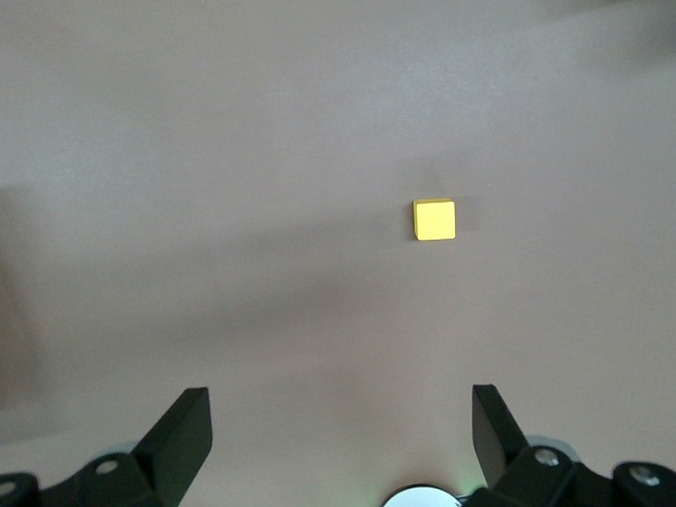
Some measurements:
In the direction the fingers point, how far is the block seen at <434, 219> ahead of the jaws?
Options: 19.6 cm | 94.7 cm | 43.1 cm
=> 43.1 cm
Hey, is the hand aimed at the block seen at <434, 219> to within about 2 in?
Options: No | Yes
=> No
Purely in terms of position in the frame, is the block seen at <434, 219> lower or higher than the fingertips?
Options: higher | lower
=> higher
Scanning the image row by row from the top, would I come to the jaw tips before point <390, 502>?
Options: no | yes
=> yes
